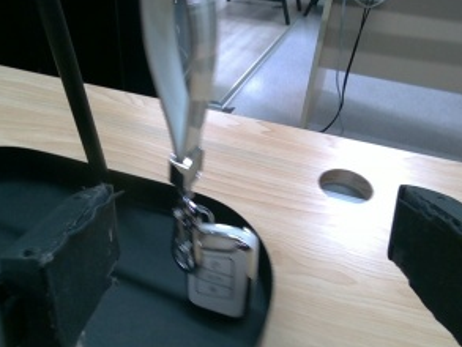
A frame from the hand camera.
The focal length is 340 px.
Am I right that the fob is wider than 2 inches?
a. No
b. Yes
a

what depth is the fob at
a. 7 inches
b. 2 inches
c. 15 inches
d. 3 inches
a

